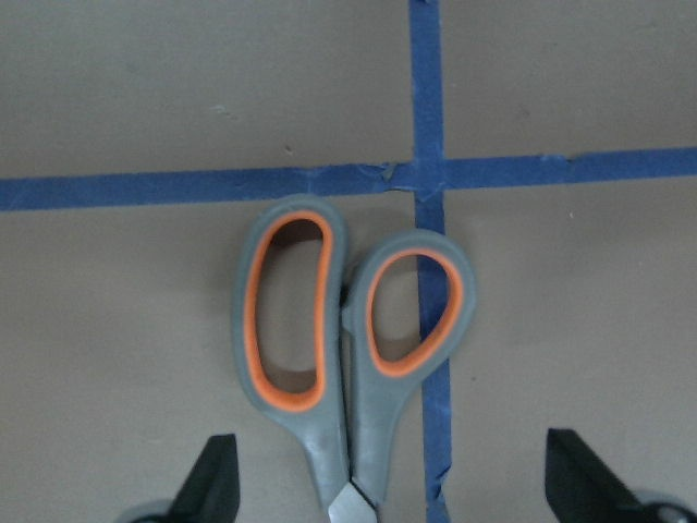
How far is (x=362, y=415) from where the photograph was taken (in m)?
0.17

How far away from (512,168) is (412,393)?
85mm

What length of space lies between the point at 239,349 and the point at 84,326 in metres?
0.05

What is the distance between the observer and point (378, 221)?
169mm

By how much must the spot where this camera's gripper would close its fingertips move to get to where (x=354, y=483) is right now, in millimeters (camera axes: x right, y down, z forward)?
(-10, 18, 13)

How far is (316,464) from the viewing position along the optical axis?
16.8 centimetres

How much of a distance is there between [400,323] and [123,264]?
3.65 inches

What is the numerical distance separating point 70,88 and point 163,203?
1.73 inches

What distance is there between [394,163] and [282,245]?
0.150 feet

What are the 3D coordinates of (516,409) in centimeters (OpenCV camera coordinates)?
(5.9, 5.3, 18.2)

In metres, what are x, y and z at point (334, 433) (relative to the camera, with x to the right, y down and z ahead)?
(-0.005, 0.056, 0.166)

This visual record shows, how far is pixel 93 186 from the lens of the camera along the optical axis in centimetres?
15.9

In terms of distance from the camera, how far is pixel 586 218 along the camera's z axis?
0.18 metres

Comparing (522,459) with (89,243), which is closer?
(89,243)

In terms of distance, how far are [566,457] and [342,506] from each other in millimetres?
80

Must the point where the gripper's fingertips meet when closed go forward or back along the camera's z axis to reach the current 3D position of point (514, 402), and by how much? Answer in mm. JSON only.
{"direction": "forward", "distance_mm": 21}

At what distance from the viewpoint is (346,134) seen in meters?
0.16

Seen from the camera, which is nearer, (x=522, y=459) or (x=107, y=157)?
(x=107, y=157)

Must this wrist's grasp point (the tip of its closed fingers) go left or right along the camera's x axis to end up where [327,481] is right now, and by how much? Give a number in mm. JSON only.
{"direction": "left", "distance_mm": 20}

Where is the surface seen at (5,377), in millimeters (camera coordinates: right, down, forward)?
(-112, 38, 163)

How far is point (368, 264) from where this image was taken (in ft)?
0.54

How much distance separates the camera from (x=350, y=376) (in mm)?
171

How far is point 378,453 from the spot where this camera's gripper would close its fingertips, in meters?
0.01

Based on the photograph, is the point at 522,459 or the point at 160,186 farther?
the point at 522,459

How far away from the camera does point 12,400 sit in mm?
164
